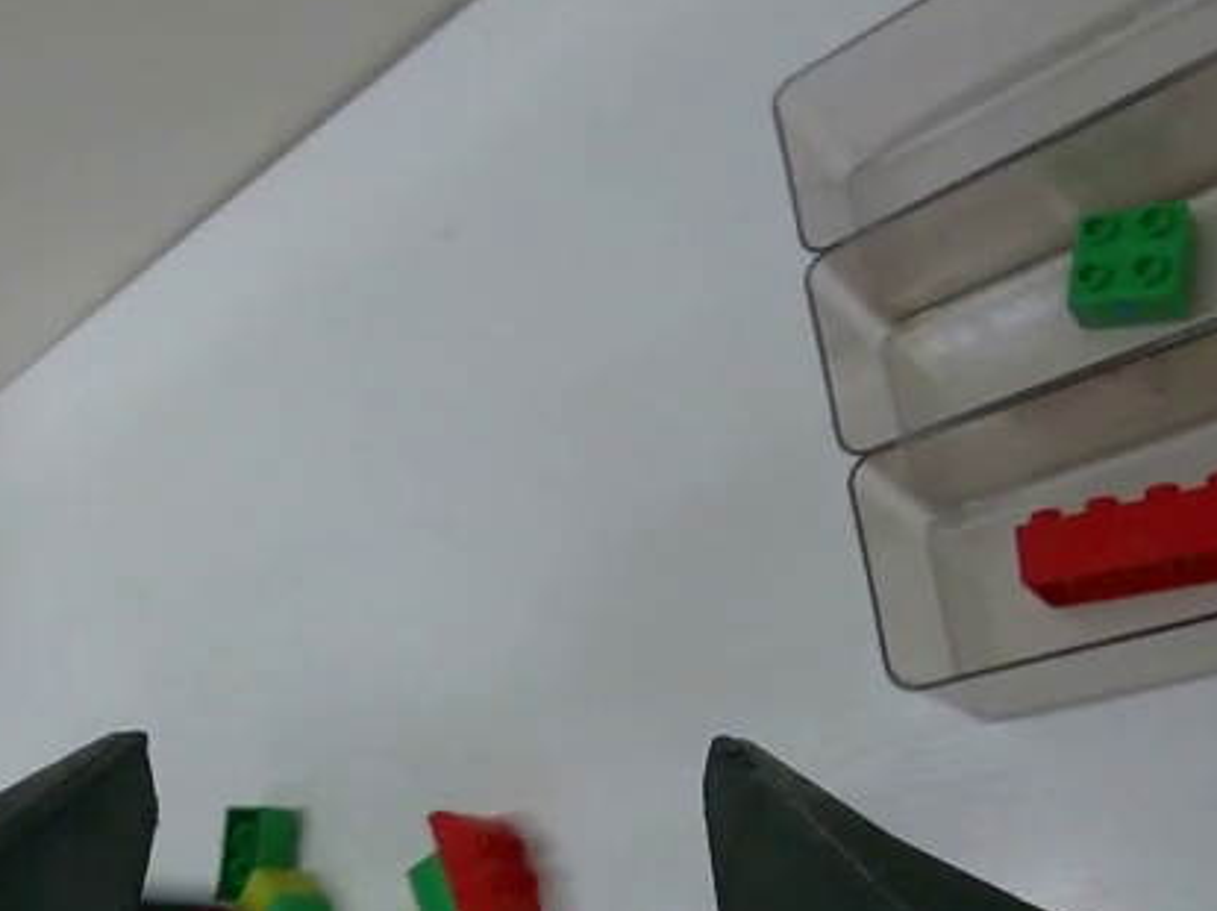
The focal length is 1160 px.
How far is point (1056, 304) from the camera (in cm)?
38.7
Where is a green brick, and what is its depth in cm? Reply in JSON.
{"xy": [1130, 260], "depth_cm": 35.7}
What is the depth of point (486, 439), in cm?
55.5
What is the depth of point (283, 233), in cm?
71.6
